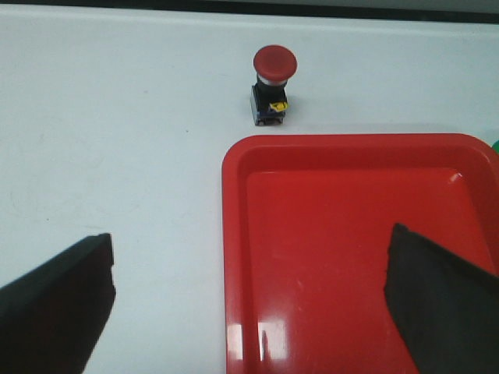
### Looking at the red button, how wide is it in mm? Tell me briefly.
About 38 mm.

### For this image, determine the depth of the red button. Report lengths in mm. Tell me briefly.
Close to 338 mm.

